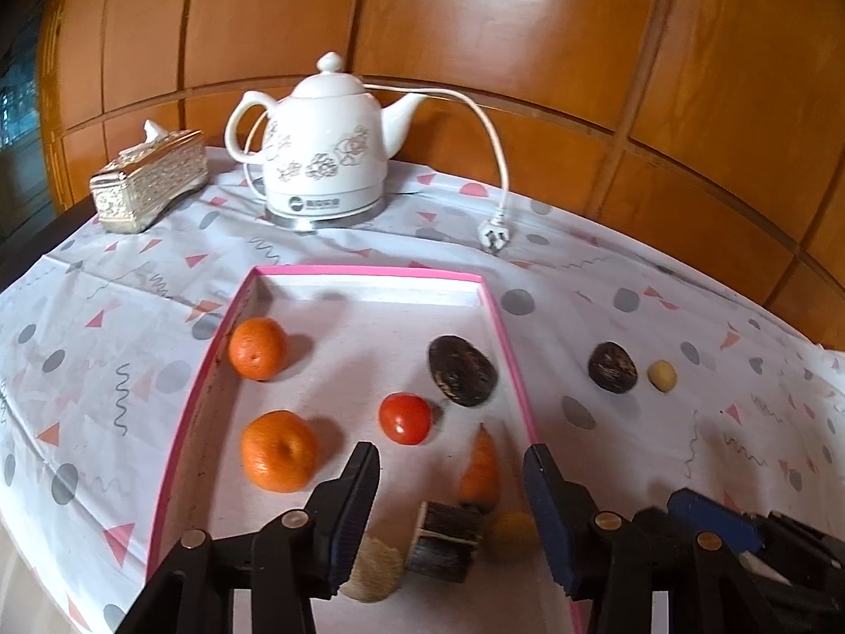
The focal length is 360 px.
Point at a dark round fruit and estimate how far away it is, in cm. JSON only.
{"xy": [464, 374], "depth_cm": 20.6}
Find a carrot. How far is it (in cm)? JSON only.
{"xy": [480, 487], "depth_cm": 16.9}
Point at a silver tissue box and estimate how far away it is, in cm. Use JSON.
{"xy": [179, 172], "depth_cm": 35.0}
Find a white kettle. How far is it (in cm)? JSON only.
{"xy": [331, 140], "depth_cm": 29.3}
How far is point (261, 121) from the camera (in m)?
0.39
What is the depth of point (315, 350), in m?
0.23
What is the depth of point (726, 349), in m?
0.35
